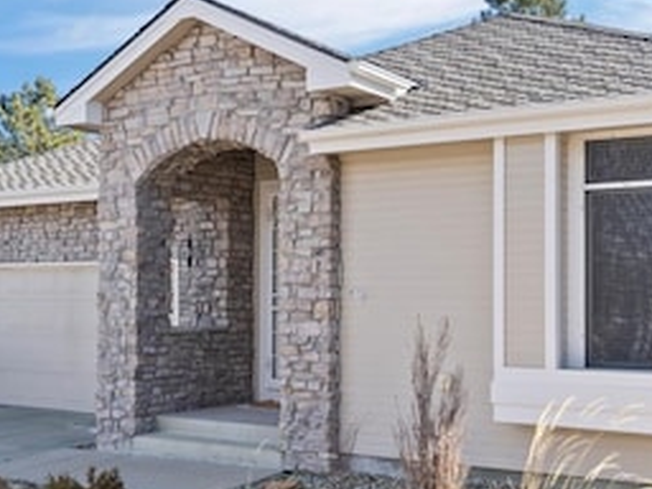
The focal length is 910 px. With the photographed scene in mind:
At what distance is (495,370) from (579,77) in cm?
292

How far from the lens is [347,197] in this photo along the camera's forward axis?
9459 millimetres

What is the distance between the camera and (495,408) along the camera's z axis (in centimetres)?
819

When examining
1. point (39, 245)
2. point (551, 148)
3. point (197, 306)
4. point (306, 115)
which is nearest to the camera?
point (551, 148)

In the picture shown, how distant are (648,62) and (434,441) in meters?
4.73

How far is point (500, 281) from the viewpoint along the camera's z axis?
830cm

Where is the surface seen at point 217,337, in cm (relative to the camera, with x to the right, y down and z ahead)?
(-137, 120, 1172)

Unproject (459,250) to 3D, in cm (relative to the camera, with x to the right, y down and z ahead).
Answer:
(130, 7, 877)

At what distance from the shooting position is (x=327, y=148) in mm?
9175

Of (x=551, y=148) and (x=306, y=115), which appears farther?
(x=306, y=115)

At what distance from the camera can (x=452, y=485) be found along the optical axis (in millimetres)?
5896

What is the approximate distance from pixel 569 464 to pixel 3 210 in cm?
1000

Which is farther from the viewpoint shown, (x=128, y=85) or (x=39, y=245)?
(x=39, y=245)

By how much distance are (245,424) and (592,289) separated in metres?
4.23

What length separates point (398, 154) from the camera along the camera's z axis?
9.15m

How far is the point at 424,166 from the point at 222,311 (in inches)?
157

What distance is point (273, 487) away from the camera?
8.44 meters

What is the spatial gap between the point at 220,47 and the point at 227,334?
3.77 metres

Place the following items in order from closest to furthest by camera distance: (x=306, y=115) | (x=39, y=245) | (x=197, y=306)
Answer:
(x=306, y=115) < (x=197, y=306) < (x=39, y=245)

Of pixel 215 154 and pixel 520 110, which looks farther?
pixel 215 154

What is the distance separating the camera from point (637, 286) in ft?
25.6

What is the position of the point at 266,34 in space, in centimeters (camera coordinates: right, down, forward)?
(-60, -214, 951)

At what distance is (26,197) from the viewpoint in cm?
1372
